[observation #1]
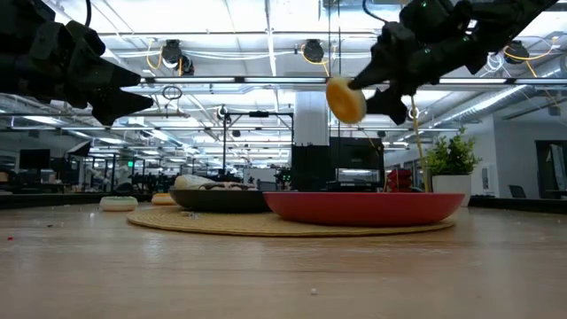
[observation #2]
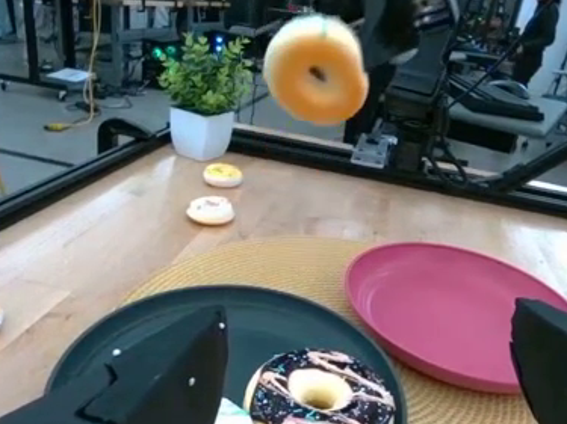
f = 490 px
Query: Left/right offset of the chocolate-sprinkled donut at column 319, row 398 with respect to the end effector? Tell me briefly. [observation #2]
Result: 0.011 m to the left.
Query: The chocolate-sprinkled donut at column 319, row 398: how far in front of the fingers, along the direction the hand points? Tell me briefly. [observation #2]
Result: 0.125 m forward.
